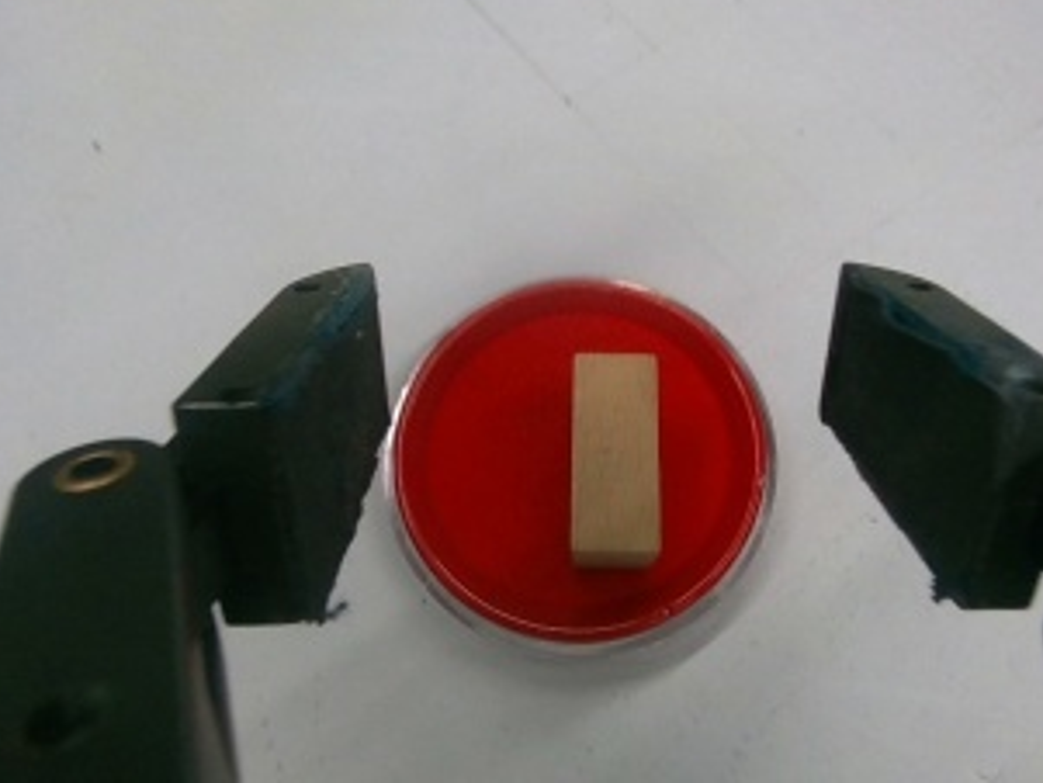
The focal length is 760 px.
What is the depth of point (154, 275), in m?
0.19
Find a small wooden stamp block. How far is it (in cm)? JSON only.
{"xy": [615, 459], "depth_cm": 12.9}
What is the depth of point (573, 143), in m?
0.20
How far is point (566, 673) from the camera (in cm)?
15.2
